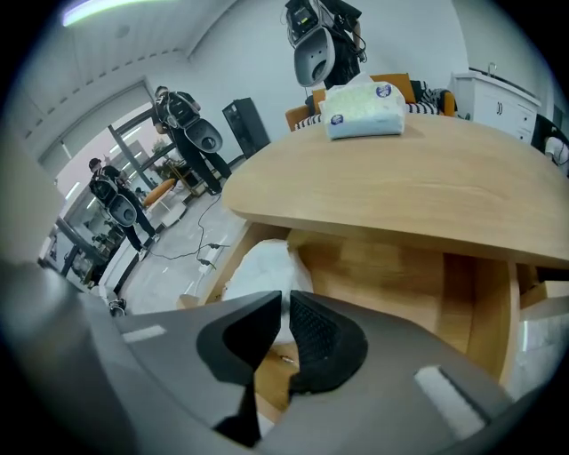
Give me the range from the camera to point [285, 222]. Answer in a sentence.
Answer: Point [285, 222] is at a depth of 12.3 cm.
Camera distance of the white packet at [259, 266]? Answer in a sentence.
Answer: The white packet at [259, 266] is at a depth of 13.5 cm.
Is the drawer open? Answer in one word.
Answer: Yes
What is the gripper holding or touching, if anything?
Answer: Nothing clearly held
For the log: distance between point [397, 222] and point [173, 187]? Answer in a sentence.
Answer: The Euclidean distance from point [397, 222] to point [173, 187] measures 283.2 cm.
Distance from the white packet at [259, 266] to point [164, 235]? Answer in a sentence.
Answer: Point [164, 235] and the white packet at [259, 266] sit about 225.6 cm from each other.
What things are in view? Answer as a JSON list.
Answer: ["gripper", "wooden table", "open drawer", "white item in drawer", "tissue packet", "people", "black speaker", "orange seat", "white cabinet", "cable"]
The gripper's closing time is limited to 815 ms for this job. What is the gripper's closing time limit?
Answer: The gripper's closing time limit is 815 ms.
